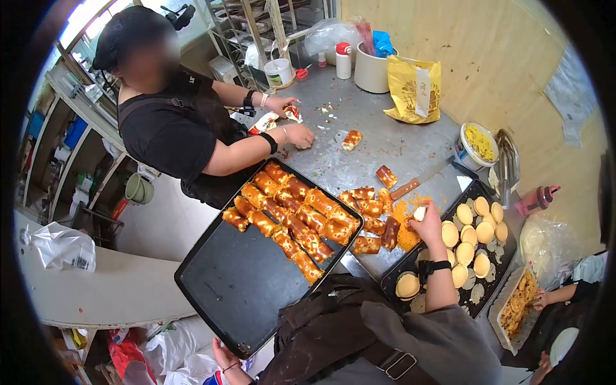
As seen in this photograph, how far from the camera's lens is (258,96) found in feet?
2.20

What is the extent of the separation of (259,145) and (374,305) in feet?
1.64

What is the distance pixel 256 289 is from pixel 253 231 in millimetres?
190

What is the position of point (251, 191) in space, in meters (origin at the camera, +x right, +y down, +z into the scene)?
(-0.203, -0.022, 0.629)

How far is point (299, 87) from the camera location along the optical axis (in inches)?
33.52

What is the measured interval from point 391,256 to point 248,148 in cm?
54.2

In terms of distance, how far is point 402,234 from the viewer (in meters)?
0.56

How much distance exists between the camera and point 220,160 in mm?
479

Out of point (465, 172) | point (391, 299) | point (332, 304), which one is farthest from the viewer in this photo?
point (465, 172)

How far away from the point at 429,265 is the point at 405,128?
55.8 cm

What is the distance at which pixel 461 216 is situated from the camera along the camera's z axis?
22.20 inches

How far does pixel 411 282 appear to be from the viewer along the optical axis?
495mm

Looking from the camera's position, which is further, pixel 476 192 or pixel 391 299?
pixel 476 192

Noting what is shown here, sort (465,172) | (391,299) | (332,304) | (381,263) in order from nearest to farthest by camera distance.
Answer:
1. (332,304)
2. (391,299)
3. (381,263)
4. (465,172)

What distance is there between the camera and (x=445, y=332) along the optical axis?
192 millimetres

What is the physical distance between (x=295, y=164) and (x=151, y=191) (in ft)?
6.08

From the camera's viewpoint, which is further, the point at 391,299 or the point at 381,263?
the point at 381,263

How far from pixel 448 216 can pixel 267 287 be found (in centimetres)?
64.5

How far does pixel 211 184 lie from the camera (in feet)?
2.00

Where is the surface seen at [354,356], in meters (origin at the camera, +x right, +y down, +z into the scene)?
(0.052, 0.203, 0.188)

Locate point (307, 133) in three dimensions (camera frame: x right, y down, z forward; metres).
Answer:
(-0.021, -0.225, 0.661)

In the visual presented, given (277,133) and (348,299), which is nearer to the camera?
(348,299)

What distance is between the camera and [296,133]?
62.7cm
